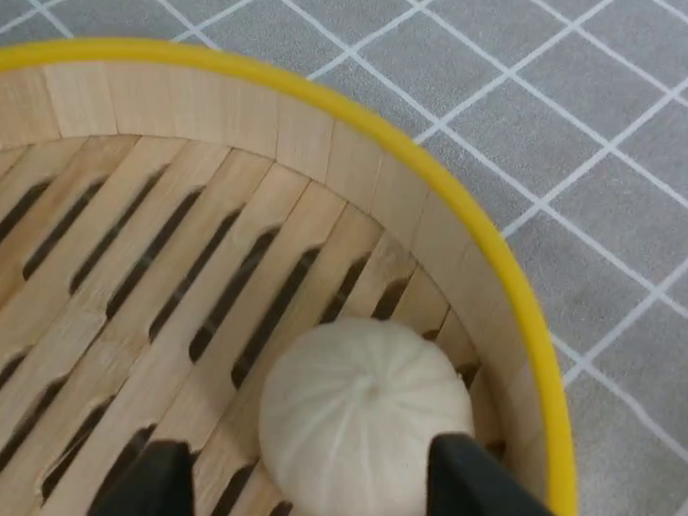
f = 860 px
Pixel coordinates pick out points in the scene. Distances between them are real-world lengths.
Going straight from the spot at pixel (167, 407) to the spot at pixel (153, 195) covers 72 millimeters.
As the crow flies, the spot at pixel (162, 326) to the spot at pixel (462, 497) is 161 millimeters.
In this image, the depth of the spot at pixel (462, 497) is roughly 99 millimeters.
The direct distance between the spot at pixel (214, 301) and the spot at pixel (508, 381) works out to 86 millimeters.
The camera depth at the spot at pixel (153, 195) is 266 millimeters.
The camera depth at the spot at pixel (162, 326) is 246 millimeters.
